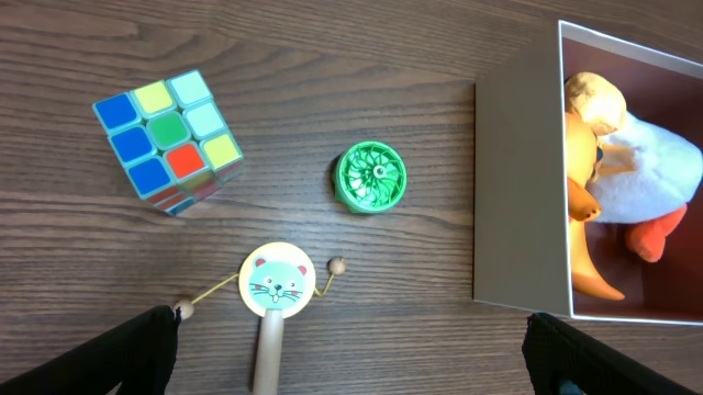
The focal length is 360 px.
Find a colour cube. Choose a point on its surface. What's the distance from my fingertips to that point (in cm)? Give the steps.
Where the fingertips would meet: at (349, 324), depth ≈ 9.5 cm
Colour cube: at (171, 140), depth ≈ 18.6 cm
Ahead = object depth − fingertip depth = 18.6 − 9.5 = 9.1 cm
Right of the fingertips ≈ -9.4 cm
Down from the fingertips ≈ -6.4 cm
Straight-line distance = √(ahead² + right² + down²) = √(9.1² + (-9.4)² + (-6.4)²) = 14.6 cm
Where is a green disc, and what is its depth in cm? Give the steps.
Pixel: (369, 171)
Edges: (334, 177), (405, 177)
Span in pixels = 405 − 334 = 71 px
True span ≈ 5.3 cm
Distance from the camera = focal length × true span ÷ span in pixels = 360 × 5.3 ÷ 71 = 26.9 cm
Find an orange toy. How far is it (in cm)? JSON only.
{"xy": [589, 283], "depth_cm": 25.0}
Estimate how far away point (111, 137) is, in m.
0.179
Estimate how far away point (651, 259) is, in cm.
29.2
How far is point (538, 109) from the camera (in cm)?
24.2
